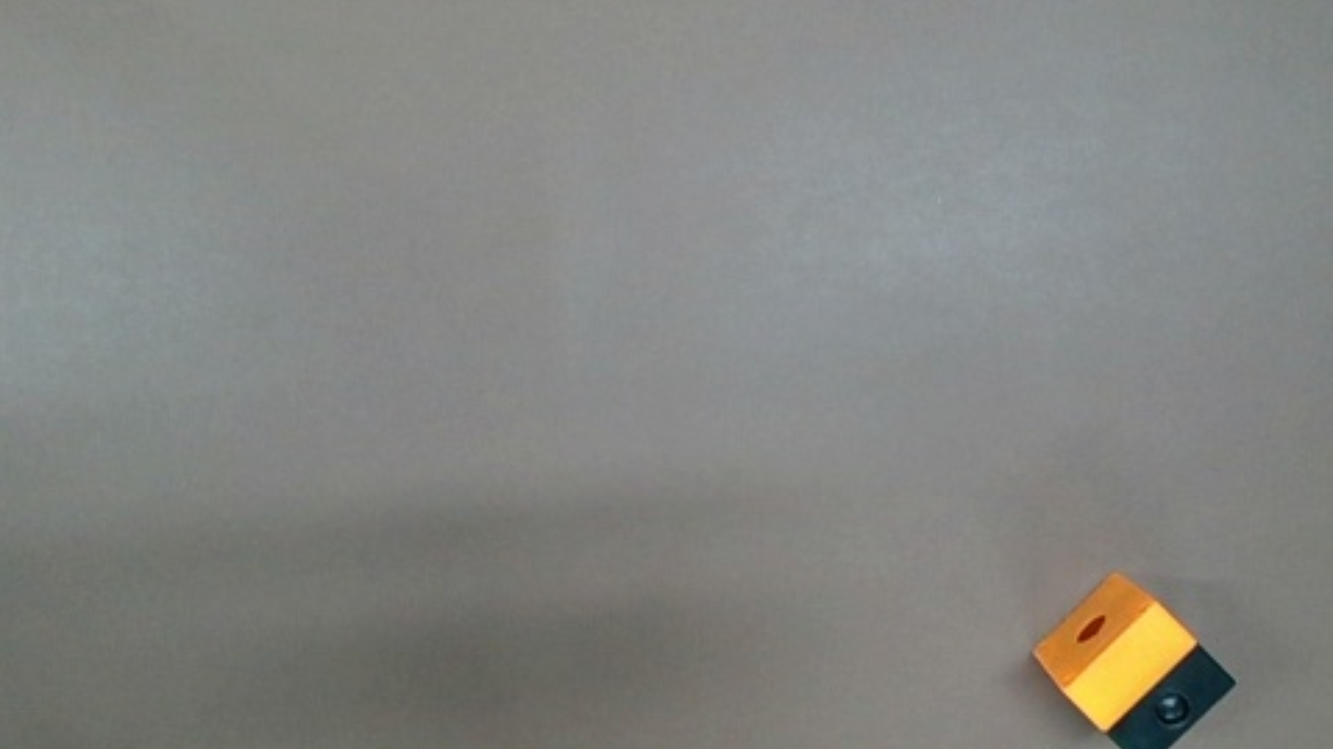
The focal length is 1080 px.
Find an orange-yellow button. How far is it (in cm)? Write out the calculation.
Pixel: (1122, 641)
Endpoints: (1067, 695), (1160, 602)
Apparent span = √((1160 - 1067)² + (695 - 602)²) = 132 px
Real span ≈ 7.1 cm
Depth = focal length × real span / apparent span = 1080 × 7.1 / 132 = 58.1 cm
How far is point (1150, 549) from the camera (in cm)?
65.2
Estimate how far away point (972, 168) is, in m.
0.638
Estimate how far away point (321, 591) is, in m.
0.662
